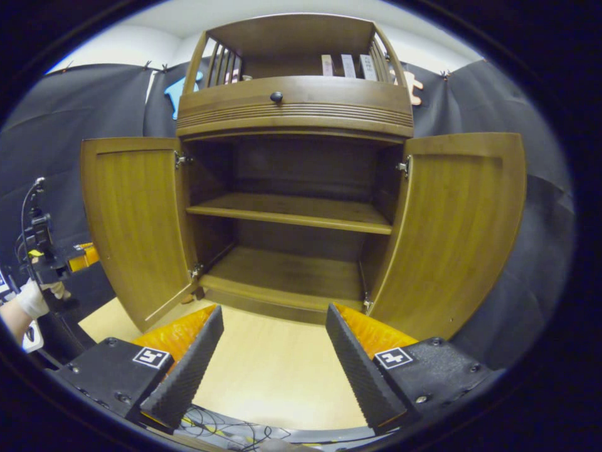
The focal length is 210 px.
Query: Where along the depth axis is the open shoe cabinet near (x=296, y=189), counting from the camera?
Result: 0.760 metres, roughly.
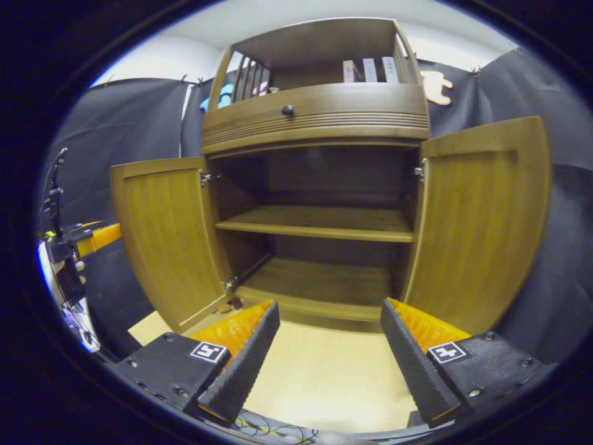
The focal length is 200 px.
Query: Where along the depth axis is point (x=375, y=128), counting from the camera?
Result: 0.314 metres, roughly.
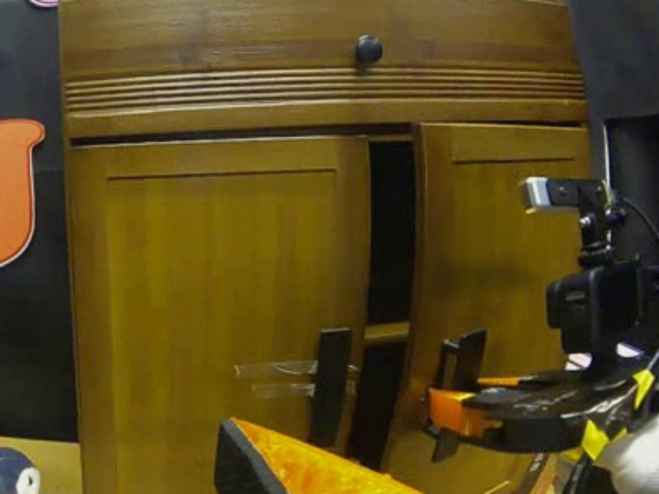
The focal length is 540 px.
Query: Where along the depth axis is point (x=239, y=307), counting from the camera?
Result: 0.471 metres, roughly.
